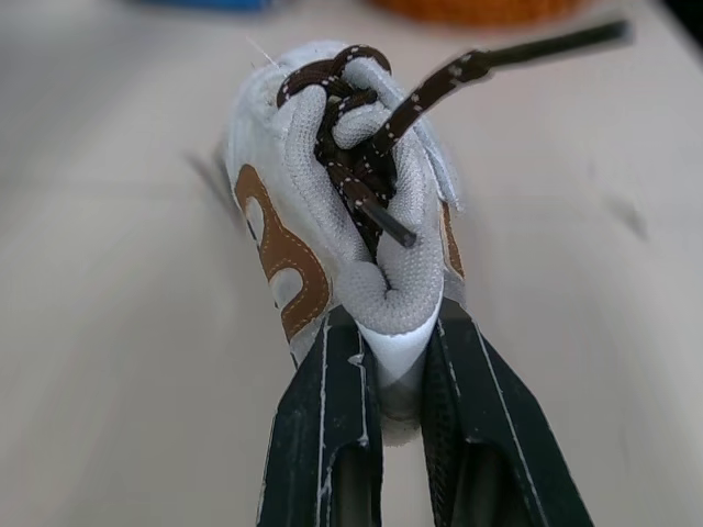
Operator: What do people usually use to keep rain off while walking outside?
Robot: An umbrella
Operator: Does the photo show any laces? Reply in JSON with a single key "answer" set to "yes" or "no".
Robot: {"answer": "yes"}
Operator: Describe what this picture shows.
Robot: A dark two-jawed gripper is at the heel of a pale shoe with brown laces and trim, on a light surface with blurry orange and blue objects behind it.
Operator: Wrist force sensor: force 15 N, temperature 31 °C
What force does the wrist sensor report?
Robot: 15 N
Operator: 300 millimetres — is the surface at (610, 221) closer than that to the camera?
Robot: yep
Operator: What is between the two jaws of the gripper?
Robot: The heel of the shoe
